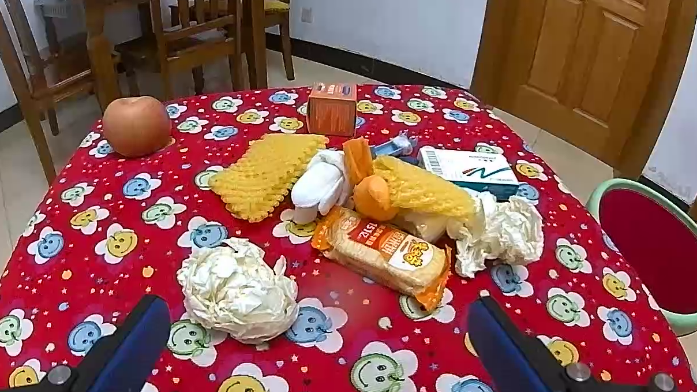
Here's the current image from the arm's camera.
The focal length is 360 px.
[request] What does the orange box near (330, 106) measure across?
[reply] Just about 2.0in.
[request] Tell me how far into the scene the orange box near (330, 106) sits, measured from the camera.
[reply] Somewhere near 13.9in.
